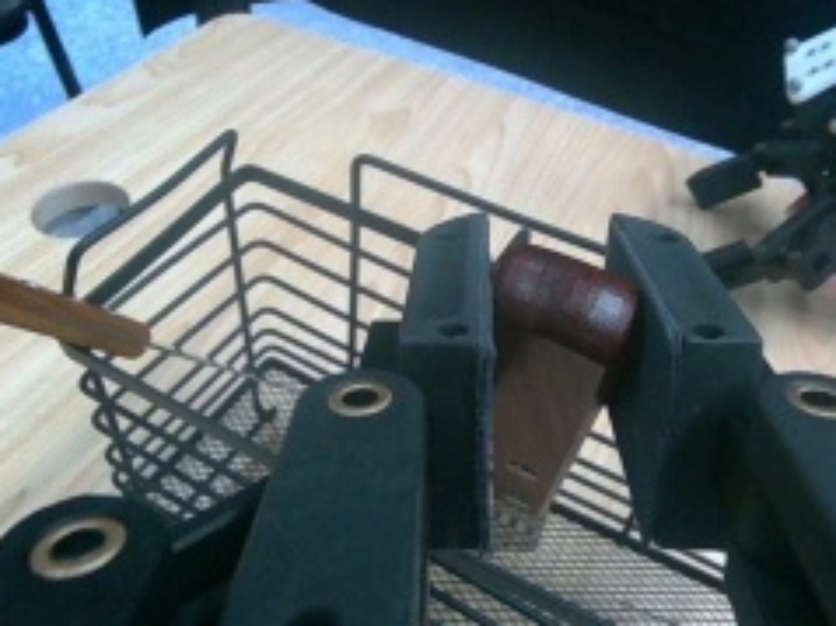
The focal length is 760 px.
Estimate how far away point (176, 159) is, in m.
0.457
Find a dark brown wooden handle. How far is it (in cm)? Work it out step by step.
Pixel: (561, 299)
Endpoints: (546, 338), (582, 262)
Size in pixels = √((582 − 546)² + (338 − 262)²) = 84 px
Physical size ≈ 1.1 cm
Distance from the camera = focal length × physical size ÷ size in pixels = 760 × 1.1 ÷ 84 = 10.0 cm
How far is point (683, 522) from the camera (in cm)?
8.4
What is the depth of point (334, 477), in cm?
6.1
